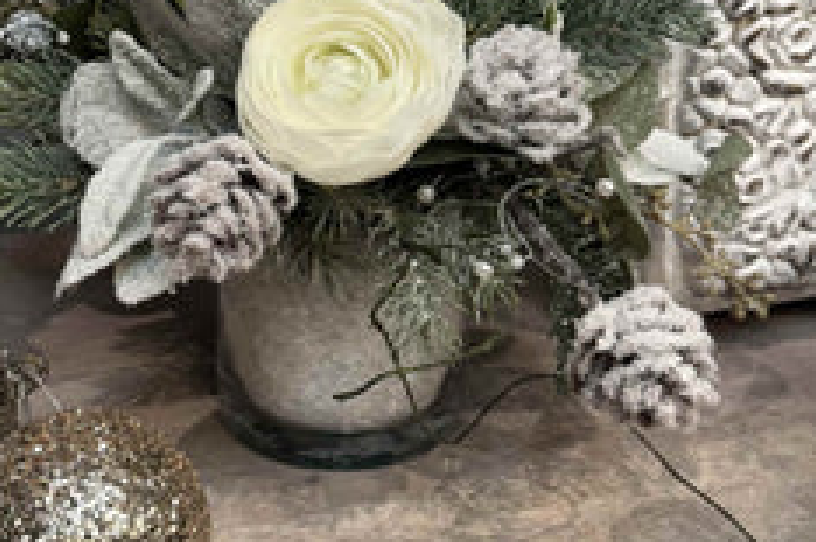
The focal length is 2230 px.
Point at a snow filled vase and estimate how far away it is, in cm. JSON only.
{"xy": [327, 368], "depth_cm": 75.5}
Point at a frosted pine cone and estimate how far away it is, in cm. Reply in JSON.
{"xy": [646, 358], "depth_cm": 66.5}
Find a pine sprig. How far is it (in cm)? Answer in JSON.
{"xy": [632, 15], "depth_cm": 75.3}
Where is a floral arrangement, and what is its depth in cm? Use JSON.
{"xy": [355, 71], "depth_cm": 68.7}
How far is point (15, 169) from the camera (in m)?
0.742
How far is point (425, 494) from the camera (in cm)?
75.4
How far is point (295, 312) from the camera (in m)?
0.750
